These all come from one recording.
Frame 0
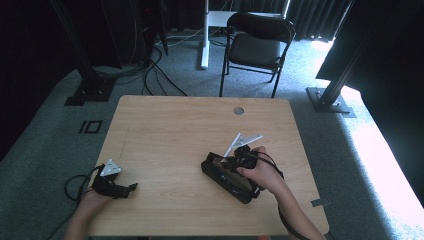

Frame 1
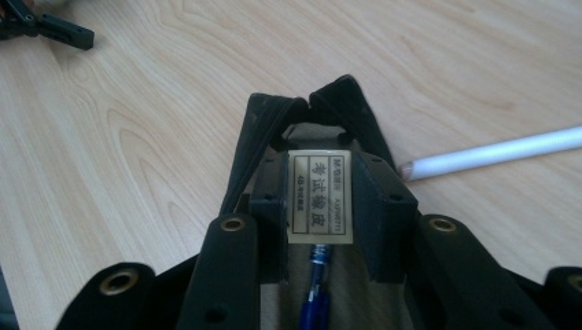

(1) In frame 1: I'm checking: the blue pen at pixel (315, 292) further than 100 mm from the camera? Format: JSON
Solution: {"value": true}
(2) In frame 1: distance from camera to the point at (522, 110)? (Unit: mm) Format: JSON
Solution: {"value_mm": 204}
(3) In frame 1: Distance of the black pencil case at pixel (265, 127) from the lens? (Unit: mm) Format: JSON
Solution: {"value_mm": 153}
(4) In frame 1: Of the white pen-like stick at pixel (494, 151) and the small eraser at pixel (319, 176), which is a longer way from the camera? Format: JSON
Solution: {"value": "white pen-like stick"}
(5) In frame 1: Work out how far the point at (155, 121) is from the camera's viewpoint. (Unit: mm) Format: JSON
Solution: {"value_mm": 251}
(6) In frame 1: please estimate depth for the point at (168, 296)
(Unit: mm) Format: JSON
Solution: {"value_mm": 63}
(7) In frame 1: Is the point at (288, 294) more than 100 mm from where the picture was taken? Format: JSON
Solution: {"value": true}
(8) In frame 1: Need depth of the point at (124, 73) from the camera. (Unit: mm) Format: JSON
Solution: {"value_mm": 281}
